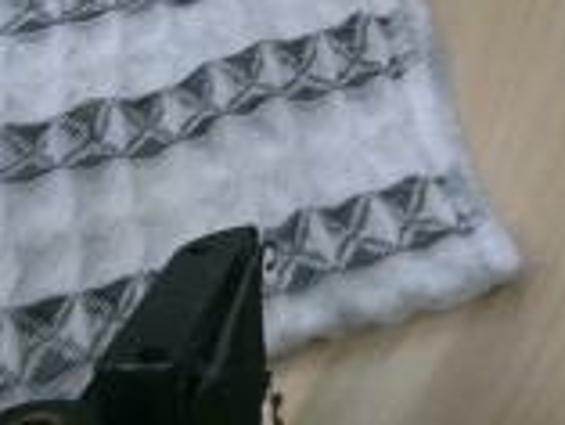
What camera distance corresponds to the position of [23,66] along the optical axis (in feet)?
0.506

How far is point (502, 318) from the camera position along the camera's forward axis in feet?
0.411

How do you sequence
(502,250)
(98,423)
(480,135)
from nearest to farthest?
(98,423) < (502,250) < (480,135)

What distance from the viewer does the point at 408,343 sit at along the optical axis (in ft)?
0.411

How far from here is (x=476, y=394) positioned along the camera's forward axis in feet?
0.393

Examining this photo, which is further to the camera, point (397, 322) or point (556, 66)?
point (556, 66)

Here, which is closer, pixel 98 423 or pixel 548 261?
pixel 98 423

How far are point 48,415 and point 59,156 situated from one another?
0.082 meters

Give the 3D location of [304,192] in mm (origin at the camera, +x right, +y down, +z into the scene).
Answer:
(4, -3, 133)

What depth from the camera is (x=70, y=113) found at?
0.147 metres

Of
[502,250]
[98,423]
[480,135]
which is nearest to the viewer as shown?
[98,423]

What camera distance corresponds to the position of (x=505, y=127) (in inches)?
5.65

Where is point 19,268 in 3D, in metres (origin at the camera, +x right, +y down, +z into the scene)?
(-0.042, 0.009, 0.132)

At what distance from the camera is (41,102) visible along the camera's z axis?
149 mm

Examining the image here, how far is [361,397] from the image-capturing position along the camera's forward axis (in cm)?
12.2

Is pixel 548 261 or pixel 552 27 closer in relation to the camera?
pixel 548 261

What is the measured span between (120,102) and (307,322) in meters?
0.055

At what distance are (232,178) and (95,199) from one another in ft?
0.076

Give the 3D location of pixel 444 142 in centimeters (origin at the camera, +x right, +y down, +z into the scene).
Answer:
(2.9, -1.2, 13.6)

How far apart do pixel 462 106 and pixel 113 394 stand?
0.328ft

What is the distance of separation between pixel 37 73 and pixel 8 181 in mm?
24

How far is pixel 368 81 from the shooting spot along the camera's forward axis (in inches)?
5.58

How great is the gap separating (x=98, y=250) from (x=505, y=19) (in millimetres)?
91
